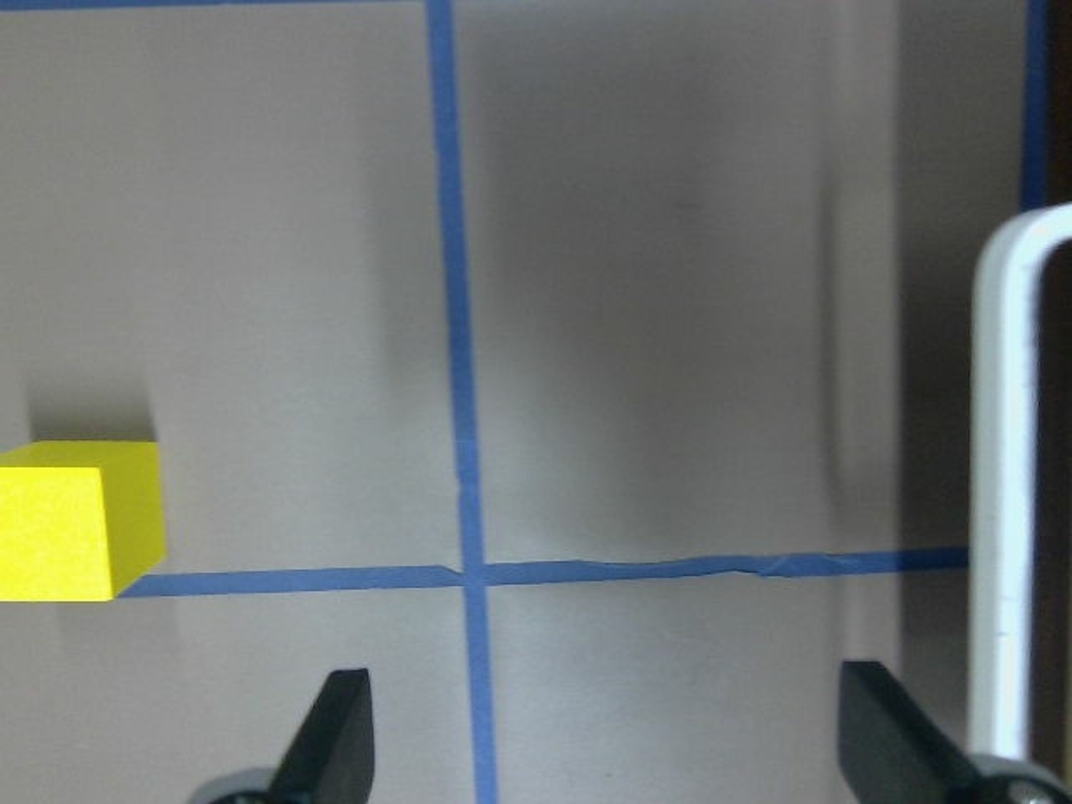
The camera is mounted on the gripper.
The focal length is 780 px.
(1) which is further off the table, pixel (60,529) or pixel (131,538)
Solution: Pixel (60,529)
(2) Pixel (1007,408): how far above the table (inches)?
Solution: 6.1 in
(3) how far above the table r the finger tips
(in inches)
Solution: 7.0 in
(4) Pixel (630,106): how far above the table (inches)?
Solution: 0.0 in
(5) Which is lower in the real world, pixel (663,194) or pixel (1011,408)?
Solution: Pixel (663,194)
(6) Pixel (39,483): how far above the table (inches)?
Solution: 2.0 in
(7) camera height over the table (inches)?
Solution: 12.9 in
